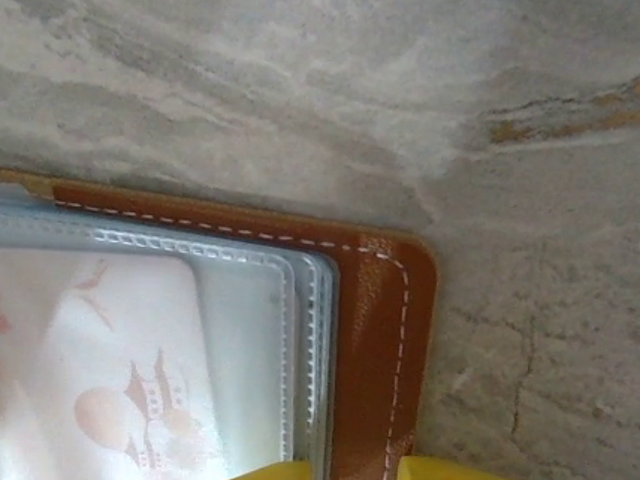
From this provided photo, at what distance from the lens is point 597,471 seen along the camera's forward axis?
83 mm

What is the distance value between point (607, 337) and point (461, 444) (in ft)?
0.093

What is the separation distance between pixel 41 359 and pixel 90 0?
55 mm

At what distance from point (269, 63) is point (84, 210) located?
0.118 feet

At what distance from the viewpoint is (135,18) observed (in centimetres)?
7.8

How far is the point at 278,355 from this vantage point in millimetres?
85

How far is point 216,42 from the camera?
0.249ft

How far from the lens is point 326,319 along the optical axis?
82mm

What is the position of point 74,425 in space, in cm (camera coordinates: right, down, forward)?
(-4.1, 3.1, 9.8)

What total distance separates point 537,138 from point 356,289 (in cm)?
3.0

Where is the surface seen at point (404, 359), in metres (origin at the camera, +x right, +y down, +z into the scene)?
(0.012, 0.017, 0.083)

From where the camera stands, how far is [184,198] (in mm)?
86

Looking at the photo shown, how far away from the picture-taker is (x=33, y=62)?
85mm

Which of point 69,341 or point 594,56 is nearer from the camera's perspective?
point 594,56

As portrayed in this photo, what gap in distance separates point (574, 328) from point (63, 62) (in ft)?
0.259

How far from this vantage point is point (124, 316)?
0.089 m

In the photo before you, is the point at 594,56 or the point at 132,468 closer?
the point at 594,56

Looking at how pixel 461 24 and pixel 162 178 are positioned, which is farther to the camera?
pixel 162 178

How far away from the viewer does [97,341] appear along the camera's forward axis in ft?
0.300

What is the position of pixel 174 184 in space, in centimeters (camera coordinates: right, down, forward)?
(-2.1, -0.8, 8.6)
